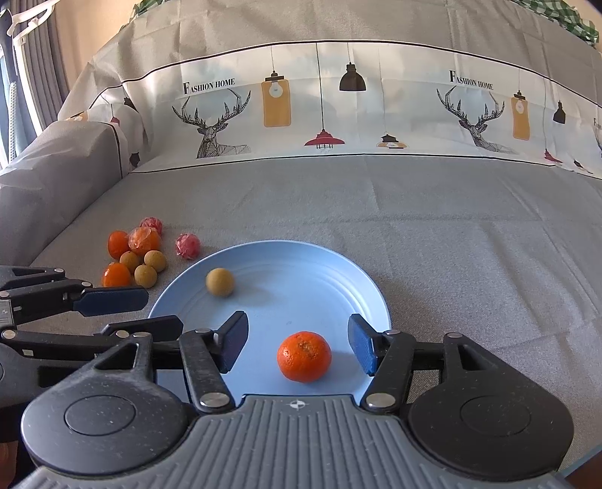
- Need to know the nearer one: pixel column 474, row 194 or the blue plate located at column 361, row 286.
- The blue plate located at column 361, row 286.
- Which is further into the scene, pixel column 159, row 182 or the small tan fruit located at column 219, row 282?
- Pixel column 159, row 182.
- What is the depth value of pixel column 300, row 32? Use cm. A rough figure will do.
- About 47 centimeters.
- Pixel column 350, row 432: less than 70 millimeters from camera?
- Yes.
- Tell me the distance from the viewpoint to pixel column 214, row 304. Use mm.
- About 255 millimeters.
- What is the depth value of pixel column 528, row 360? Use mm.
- About 168 millimeters.
